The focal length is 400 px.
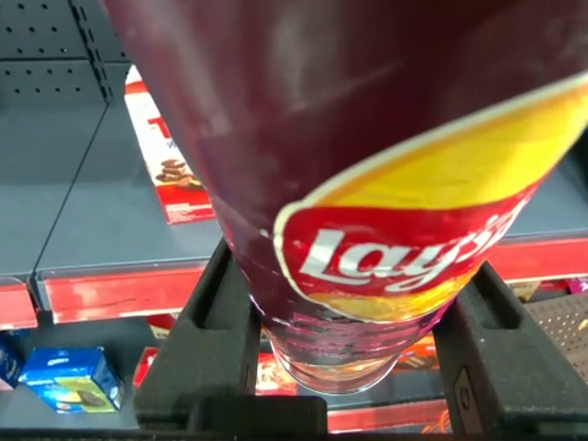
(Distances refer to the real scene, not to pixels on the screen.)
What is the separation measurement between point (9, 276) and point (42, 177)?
126mm

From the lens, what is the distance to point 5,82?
0.525 metres

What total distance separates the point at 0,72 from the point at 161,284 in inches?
14.86

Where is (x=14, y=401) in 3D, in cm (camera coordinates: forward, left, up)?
(69.0, 46.6, -30.2)

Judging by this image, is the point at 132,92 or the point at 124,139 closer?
the point at 132,92

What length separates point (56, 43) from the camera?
19.38 inches

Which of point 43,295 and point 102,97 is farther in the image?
point 102,97

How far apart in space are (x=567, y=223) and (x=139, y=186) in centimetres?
43.9

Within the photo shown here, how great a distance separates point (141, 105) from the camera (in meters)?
0.295

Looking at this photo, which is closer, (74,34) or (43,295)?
(43,295)

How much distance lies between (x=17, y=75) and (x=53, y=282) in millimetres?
317

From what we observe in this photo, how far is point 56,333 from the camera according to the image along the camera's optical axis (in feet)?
2.314

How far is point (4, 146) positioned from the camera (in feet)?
1.565

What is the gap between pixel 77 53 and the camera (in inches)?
19.76

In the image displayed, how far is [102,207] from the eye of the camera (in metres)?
0.411

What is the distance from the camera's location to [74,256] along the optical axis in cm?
37.3

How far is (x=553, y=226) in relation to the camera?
0.381 meters

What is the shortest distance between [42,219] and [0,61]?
0.248 meters

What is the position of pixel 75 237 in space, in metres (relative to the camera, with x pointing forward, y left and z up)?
(0.387, 0.205, -0.016)

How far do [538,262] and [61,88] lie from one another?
601 millimetres

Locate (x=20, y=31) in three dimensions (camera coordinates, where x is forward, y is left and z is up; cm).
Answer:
(48.1, 31.8, 22.1)
